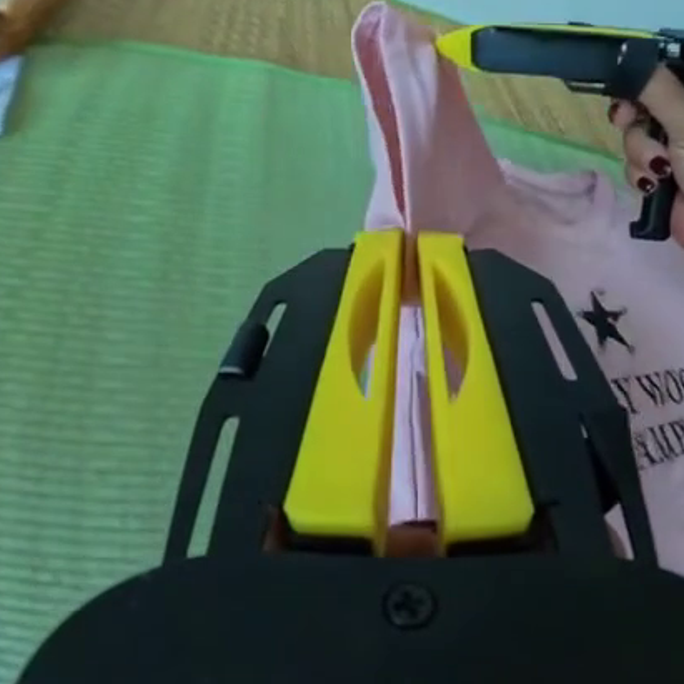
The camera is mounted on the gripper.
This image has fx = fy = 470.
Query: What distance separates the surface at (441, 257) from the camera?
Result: about 110 mm
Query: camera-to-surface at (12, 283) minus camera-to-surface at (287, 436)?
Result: about 209 mm
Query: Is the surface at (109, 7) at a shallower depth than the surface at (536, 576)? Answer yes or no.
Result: no
